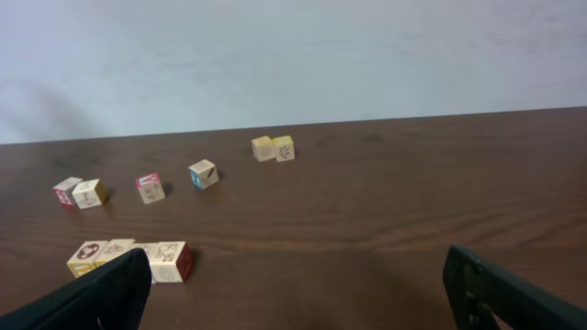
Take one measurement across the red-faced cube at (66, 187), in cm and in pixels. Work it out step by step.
Real span ~ 4.0 cm
Opposite edges: (62, 203), (69, 177)
Apparent span = sqrt((69 - 62)**2 + (203 - 177)**2) = 27 px
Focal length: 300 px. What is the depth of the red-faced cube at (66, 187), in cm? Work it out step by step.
Distance = focal length * real span / apparent span = 300 * 4.0 / 27 = 44.4 cm
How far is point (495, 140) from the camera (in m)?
0.479
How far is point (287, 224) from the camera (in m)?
0.362
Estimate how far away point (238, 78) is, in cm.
57.1
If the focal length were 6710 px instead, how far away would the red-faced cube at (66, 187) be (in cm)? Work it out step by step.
Distance = focal length * real span / apparent span = 6710 * 4.0 / 27 = 994.1 cm
